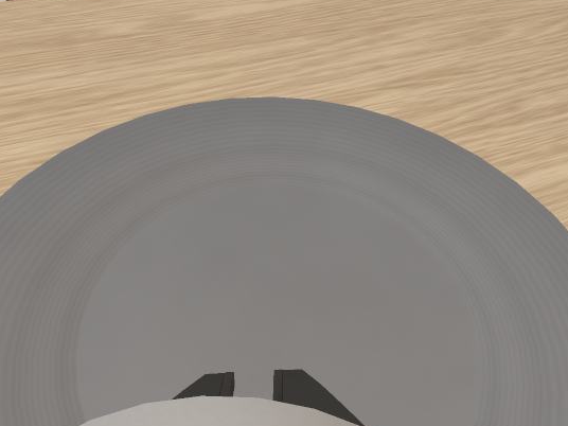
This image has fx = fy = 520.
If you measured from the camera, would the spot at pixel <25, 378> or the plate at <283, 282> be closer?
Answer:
The spot at pixel <25, 378>
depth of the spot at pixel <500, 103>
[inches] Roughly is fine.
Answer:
12 inches
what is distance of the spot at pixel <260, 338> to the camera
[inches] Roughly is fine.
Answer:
8 inches
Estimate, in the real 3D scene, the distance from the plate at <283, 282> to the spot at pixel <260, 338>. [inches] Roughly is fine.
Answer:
1 inch
